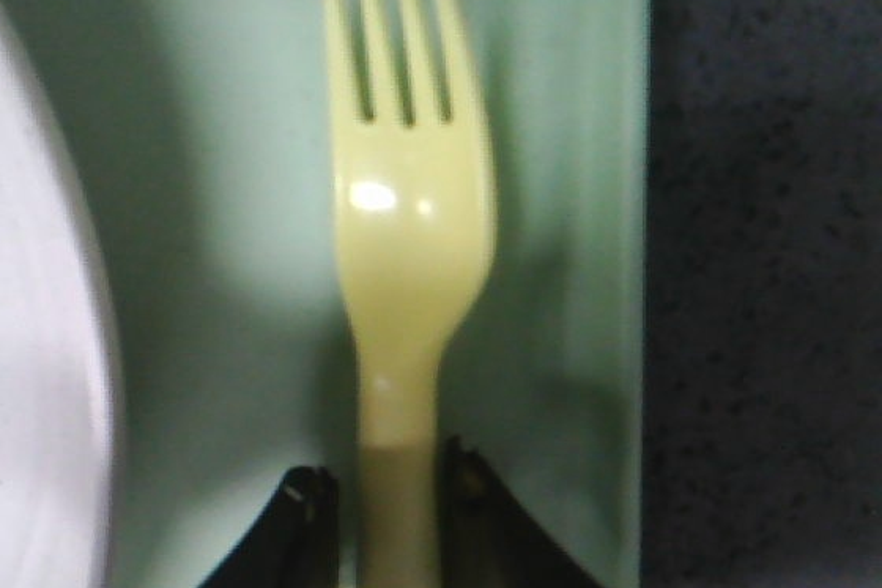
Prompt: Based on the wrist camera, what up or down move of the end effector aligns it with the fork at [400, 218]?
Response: Up 44 millimeters.

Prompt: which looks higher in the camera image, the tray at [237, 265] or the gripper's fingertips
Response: The tray at [237, 265].

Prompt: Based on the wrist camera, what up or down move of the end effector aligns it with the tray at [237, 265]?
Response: Up 34 millimeters.

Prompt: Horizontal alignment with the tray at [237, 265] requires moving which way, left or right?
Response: Left.

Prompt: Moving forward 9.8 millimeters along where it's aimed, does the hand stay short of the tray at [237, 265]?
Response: Yes.

